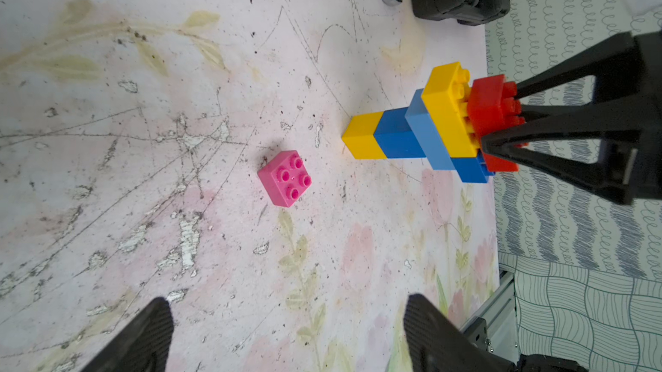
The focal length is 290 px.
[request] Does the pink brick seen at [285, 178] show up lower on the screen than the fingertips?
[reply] No
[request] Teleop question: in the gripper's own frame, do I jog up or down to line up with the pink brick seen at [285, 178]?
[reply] Down
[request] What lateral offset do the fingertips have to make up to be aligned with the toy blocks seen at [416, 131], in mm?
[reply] Right 106 millimeters
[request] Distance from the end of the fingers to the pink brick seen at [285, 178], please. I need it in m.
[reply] Roughly 0.131 meters
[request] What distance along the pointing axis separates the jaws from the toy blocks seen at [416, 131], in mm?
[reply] Roughly 157 millimeters
